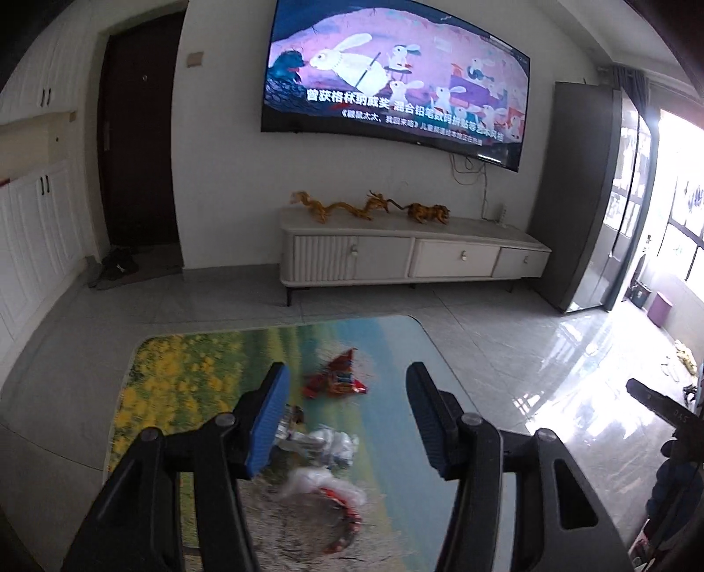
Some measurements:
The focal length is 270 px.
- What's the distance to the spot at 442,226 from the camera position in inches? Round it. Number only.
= 54
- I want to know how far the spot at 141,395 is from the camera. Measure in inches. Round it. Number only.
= 13
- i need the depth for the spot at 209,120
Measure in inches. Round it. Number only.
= 38
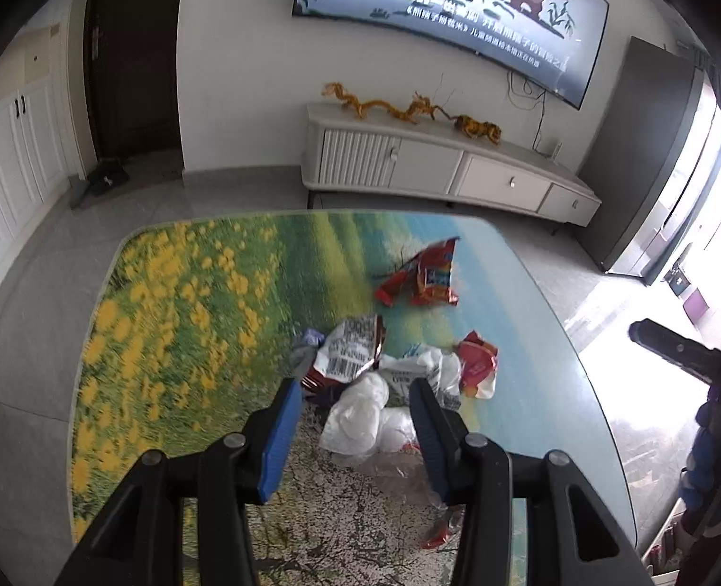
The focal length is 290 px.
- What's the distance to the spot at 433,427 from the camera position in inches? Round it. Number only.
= 3
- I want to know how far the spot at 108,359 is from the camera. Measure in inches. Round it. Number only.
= 8
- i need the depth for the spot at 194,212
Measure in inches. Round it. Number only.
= 43
